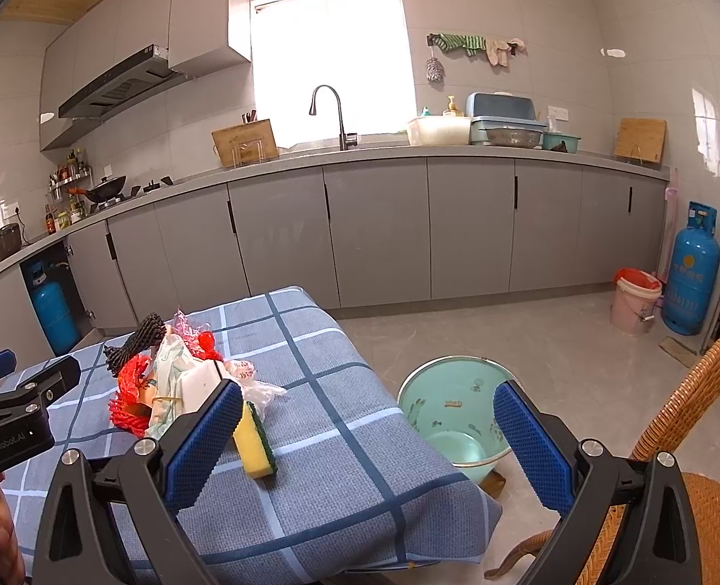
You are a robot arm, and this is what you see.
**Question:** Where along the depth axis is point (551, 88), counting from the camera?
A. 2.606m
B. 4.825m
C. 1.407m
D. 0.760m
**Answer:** C

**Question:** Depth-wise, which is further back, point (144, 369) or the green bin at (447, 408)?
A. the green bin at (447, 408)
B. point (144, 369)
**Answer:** A

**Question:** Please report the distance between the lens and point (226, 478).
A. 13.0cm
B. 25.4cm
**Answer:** B

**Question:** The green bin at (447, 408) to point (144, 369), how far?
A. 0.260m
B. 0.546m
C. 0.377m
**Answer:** B

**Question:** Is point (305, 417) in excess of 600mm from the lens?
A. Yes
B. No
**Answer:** B

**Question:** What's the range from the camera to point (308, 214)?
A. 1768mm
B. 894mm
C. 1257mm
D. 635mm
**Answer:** C

